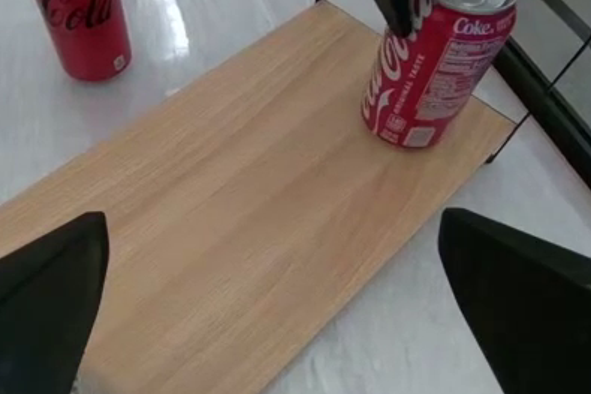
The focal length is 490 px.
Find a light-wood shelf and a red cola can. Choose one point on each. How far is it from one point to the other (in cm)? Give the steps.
Light-wood shelf: pixel (246, 174), depth ≈ 34.1 cm
Red cola can: pixel (439, 45), depth ≈ 28.0 cm
Difference across the image ≈ 13.4 cm
Depth difference = 34.1 - 28.0 = 6.1 cm
Distance = sqrt(difference across the image^2 + depth difference^2) = sqrt(13.4^2 + 6.1^2) = 14.7 cm
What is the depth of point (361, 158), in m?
0.349
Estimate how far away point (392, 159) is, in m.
0.348
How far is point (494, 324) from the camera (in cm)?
8.9
